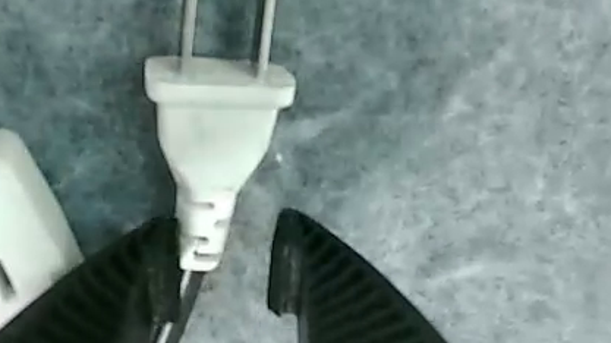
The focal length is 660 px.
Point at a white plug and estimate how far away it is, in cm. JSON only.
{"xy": [219, 104], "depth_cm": 11.5}
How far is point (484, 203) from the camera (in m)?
0.16
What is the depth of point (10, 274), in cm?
11.8
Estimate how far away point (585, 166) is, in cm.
16.6
